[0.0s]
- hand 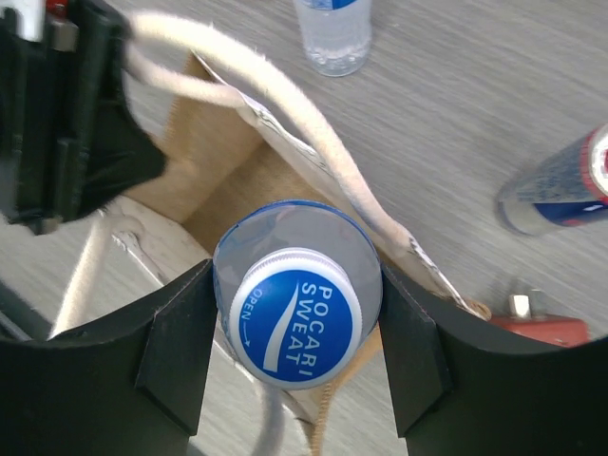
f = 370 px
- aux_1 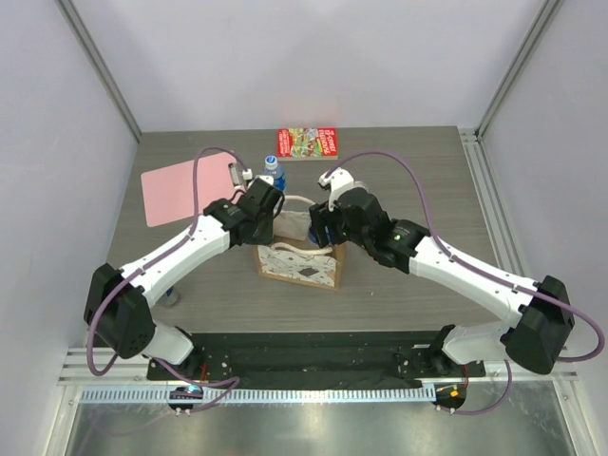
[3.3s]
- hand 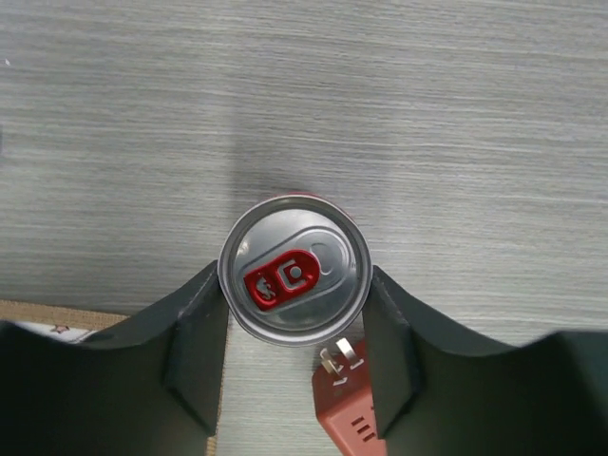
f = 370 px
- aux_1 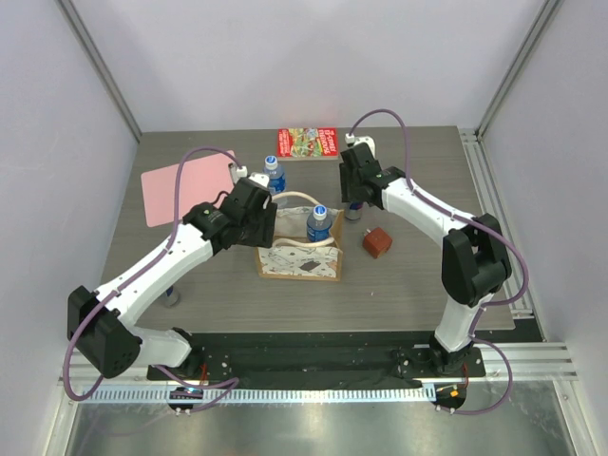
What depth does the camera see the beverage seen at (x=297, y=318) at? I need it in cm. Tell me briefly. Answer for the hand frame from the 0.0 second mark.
About 10.2 centimetres.
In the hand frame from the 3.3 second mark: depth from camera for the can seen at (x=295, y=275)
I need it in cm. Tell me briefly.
I'd estimate 11.9 centimetres.
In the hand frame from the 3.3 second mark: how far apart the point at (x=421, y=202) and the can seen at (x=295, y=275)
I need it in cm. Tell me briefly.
About 16.5 centimetres apart.
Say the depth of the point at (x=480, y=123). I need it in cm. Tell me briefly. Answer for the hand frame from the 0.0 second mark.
Looks like 33.8 centimetres.
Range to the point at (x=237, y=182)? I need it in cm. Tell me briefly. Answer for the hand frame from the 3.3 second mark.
24.9 centimetres, roughly.
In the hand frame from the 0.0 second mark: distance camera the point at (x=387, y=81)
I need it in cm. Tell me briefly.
The camera is 35.5 centimetres from the point at (x=387, y=81).
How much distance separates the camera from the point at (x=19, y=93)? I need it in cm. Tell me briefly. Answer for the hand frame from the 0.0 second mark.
It's about 12.4 centimetres away.
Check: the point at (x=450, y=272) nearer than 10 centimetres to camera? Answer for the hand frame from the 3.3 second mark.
No
